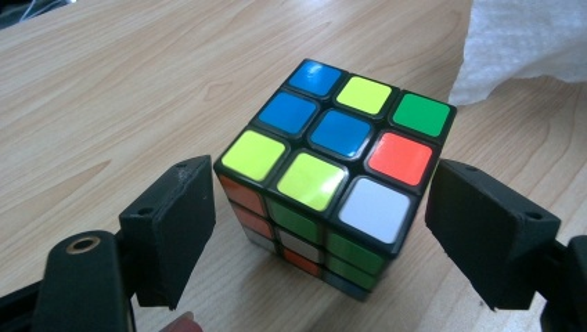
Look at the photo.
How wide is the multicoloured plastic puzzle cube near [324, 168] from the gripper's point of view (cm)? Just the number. 5.3
